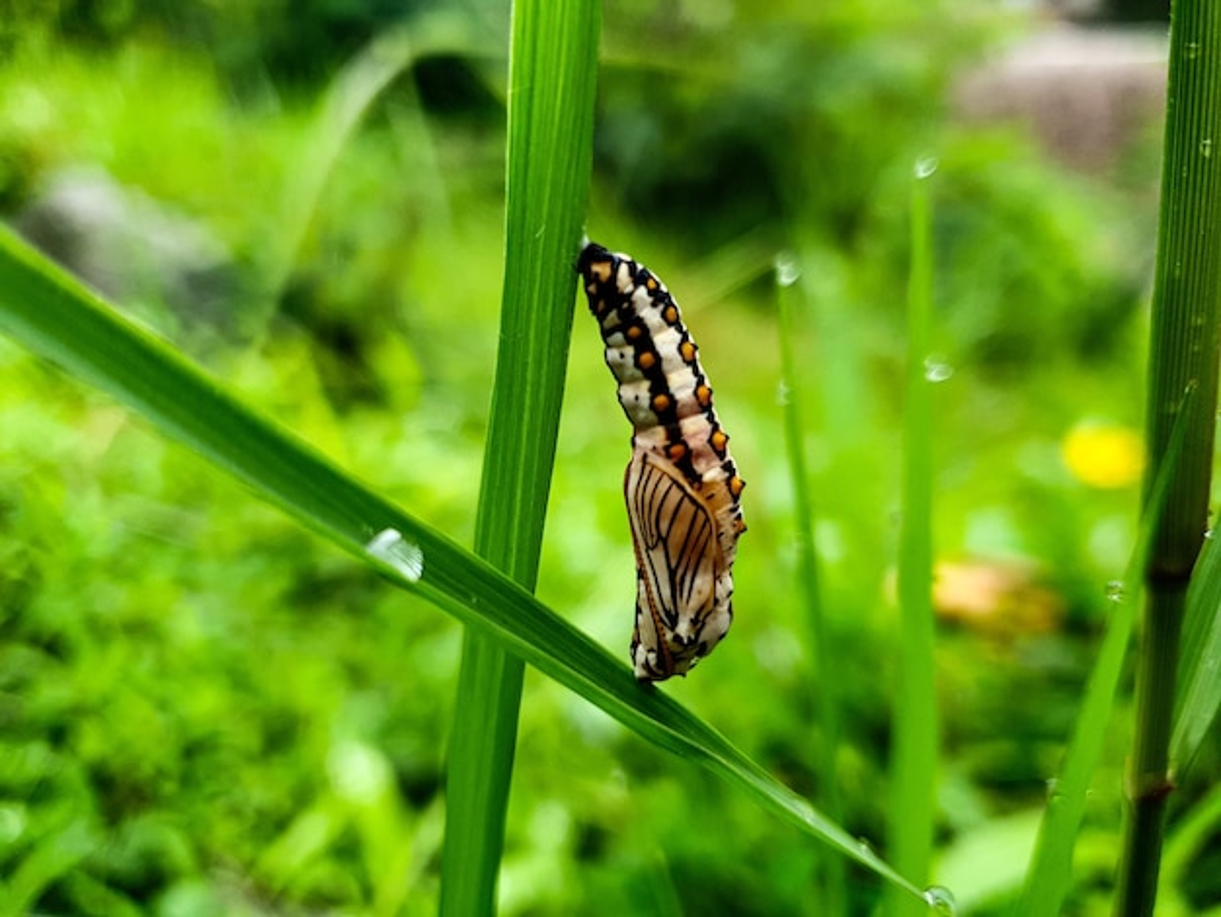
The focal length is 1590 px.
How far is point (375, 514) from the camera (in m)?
0.073
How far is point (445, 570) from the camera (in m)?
0.074
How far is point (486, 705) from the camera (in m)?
0.081
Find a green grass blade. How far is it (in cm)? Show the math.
Location: (812, 584)
Endpoints: (783, 262), (841, 912)
Span in the image = sqrt((841 - 783)^2 + (912 - 262)^2) = 653 px
Physical span: about 3.8 cm
Depth = focal length * physical span / span in the image = 1590 * 3.8 / 653 = 9.3 cm
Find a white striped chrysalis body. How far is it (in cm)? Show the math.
Location: (668, 471)
Endpoints: (632, 260), (695, 662)
Span in the image = sqrt((695 - 632)^2 + (662 - 260)^2) = 407 px
Physical span: about 2.2 cm
Depth = focal length * physical span / span in the image = 1590 * 2.2 / 407 = 8.6 cm
